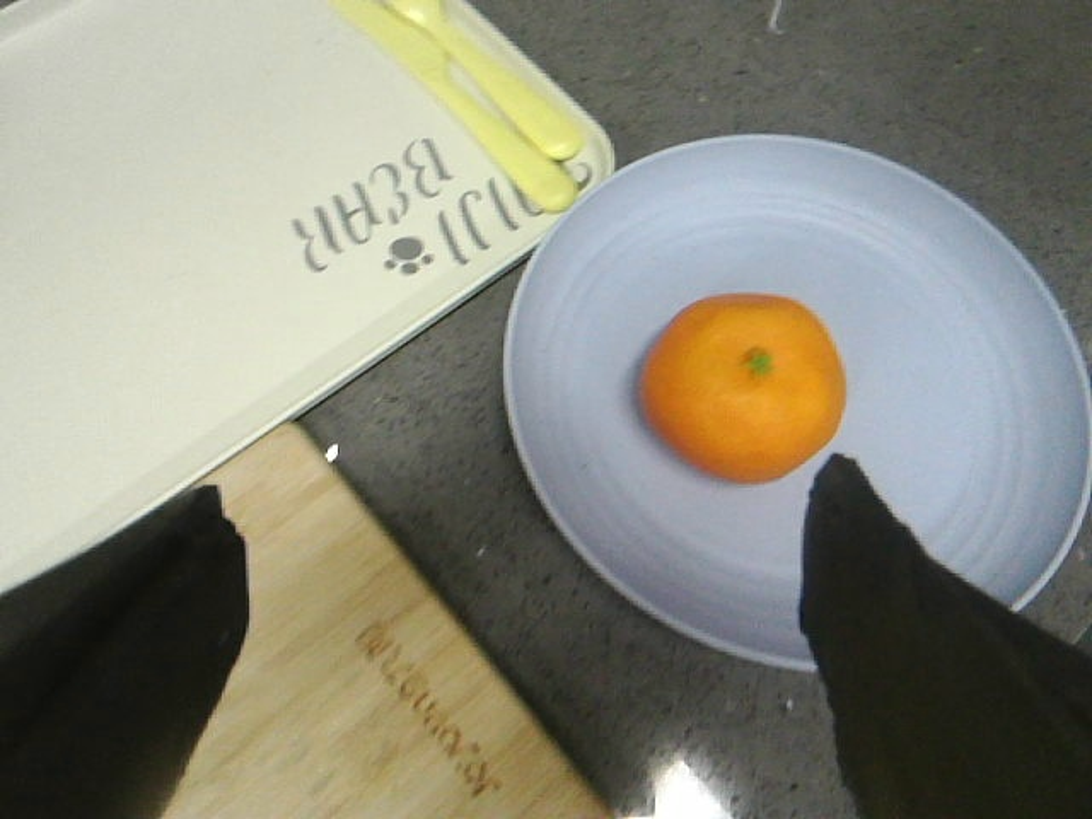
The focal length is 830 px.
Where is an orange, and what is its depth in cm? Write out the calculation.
Pixel: (741, 376)
Endpoints: (677, 315), (815, 452)
Apparent span = √((815 - 677)² + (452 - 315)²) = 194 px
Actual span ≈ 6.9 cm
Depth = focal length × actual span / apparent span = 830 × 6.9 / 194 = 29.5 cm
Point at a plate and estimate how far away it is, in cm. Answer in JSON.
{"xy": [964, 425], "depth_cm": 33.9}
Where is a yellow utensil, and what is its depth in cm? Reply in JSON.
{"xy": [536, 174], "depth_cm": 38.2}
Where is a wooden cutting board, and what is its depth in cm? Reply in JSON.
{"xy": [362, 708], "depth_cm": 28.7}
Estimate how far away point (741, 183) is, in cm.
37.0
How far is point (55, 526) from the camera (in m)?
0.321
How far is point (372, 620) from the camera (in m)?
0.299
